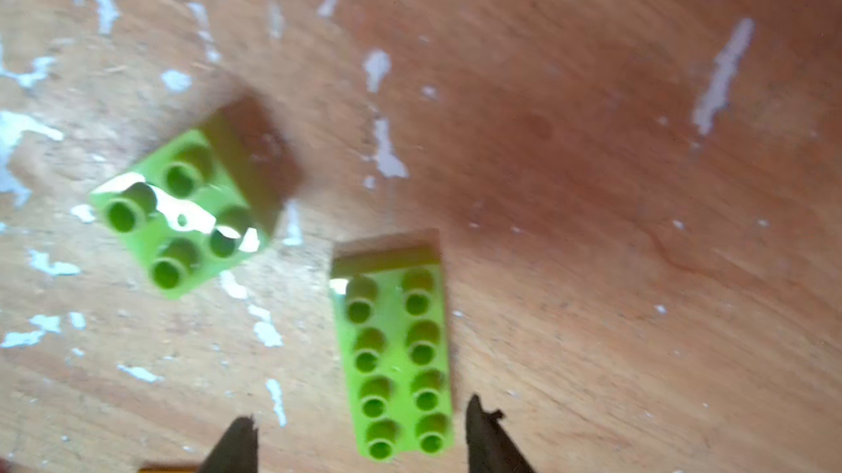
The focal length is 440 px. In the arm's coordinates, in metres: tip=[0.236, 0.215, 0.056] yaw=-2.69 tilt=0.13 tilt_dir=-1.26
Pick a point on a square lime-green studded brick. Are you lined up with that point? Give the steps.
Square lime-green studded brick: at (185, 208)
Spot straight below the gripper: (365, 343)
Error right in the picture ≈ -0.042 m
Error up in the picture ≈ 0.042 m
Picture right, in the arm's axes = (cos(yaw), sin(yaw)) = (cos(-2.69), sin(-2.69)) = (-0.900, -0.436)
Picture up, in the arm's axes = (-sin(yaw), cos(yaw)) = (0.436, -0.900)
Move = error right · picture right + error up · picture up = -0.042 · (-0.900, -0.436) + 0.042 · (0.436, -0.900) = (0.056, -0.019) m
New position = tip + move = (0.236, 0.215) + (0.056, -0.019) = (0.292, 0.196) m
Distance to move = √(0.056² + (-0.019)²) = 0.059 m
Lined up (within 0.02 m)? 0.059 ≥ 0.02, so no
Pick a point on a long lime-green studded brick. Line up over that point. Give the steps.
Long lime-green studded brick: at (394, 357)
Spot straight below the gripper: (365, 343)
Error right in the picture ≈ 0.009 m
Error up in the picture ≈ -0.007 m
Picture right, in the arm's axes = (cos(yaw), sin(yaw)) = (cos(-2.69), sin(-2.69)) = (-0.900, -0.436)
Picture up, in the arm's axes = (-sin(yaw), cos(yaw)) = (0.436, -0.900)
Move = error right · picture right + error up · picture up = 0.009 · (-0.900, -0.436) + (-0.007) · (0.436, -0.900) = (-0.011, 0.002) m
New position = tip + move = (0.236, 0.215) + (-0.011, 0.002) = (0.225, 0.217) m
Distance to move = √((-0.011)² + 0.002²) = 0.011 m
Already lined up (within 0.02 m)? 0.011 < 0.02, so yes
